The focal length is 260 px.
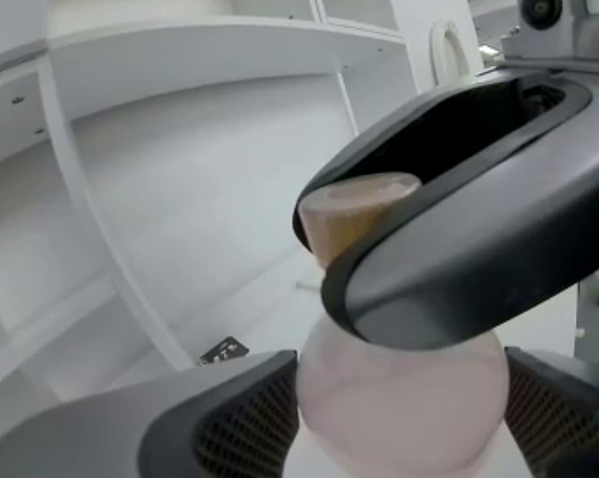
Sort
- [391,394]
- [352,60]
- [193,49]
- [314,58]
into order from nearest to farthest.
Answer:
1. [391,394]
2. [193,49]
3. [314,58]
4. [352,60]

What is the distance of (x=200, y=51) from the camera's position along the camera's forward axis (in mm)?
381

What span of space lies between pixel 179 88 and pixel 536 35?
0.60 metres

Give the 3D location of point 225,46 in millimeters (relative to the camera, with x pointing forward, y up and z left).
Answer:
(389, 300, 139)

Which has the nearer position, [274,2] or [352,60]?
[274,2]

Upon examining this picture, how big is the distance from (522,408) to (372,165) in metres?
0.09

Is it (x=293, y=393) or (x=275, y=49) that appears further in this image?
(x=275, y=49)

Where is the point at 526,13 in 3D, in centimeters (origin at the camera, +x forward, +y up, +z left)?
(6.9, 11.0, -9.5)

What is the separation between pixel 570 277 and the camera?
32mm

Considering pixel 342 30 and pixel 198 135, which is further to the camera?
pixel 198 135

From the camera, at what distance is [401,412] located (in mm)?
47

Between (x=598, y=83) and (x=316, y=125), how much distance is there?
2.435ft

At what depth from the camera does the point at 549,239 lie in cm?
3.2

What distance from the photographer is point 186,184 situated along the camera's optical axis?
56.2 cm

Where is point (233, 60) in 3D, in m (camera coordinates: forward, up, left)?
(0.457, 0.322, 0.140)

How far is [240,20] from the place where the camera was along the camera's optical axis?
1.085 feet

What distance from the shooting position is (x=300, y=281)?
698 mm

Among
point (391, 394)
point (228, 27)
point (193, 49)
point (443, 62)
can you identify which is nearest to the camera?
point (391, 394)

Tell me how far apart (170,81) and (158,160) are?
0.489ft

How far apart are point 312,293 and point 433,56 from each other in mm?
1339

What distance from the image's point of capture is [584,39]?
4.9cm

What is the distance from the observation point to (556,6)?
0.06 metres

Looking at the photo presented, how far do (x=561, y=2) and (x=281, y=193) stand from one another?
25.64 inches
